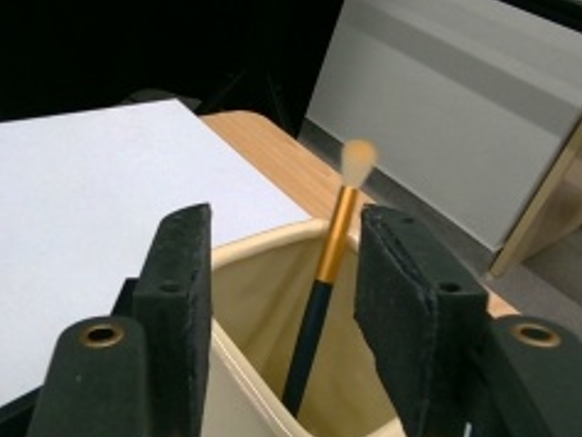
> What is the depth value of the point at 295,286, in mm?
215 mm
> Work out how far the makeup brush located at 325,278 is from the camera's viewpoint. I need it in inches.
7.6 in
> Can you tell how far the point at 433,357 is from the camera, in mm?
78 mm
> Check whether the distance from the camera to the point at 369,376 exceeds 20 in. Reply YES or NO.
NO
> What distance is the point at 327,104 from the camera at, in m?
1.745 m
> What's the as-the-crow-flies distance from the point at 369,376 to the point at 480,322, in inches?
5.6 in
